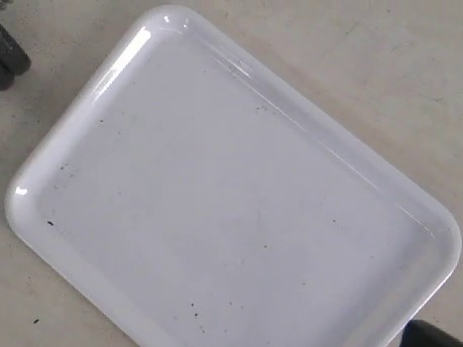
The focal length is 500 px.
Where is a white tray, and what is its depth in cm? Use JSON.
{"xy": [253, 246], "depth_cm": 33.1}
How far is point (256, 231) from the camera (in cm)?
33.0
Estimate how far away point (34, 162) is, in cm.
34.4
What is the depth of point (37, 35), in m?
0.353
